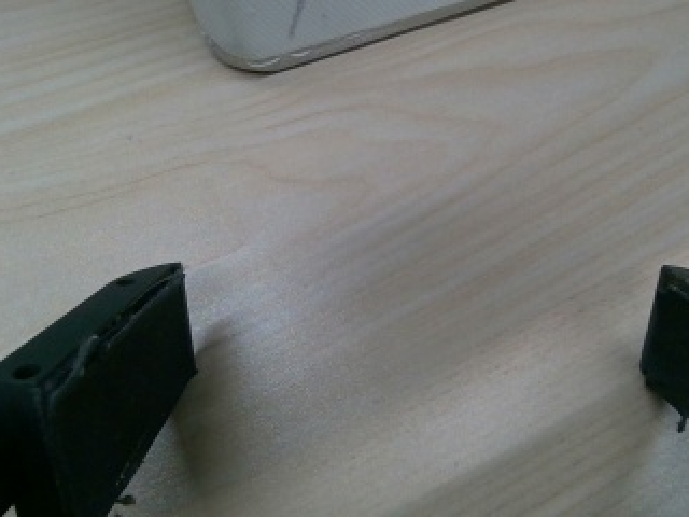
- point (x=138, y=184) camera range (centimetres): 15.8
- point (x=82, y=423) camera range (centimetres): 6.9
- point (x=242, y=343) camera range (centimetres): 13.4
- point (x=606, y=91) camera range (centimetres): 16.8
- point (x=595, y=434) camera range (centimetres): 11.9
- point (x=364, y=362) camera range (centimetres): 13.0
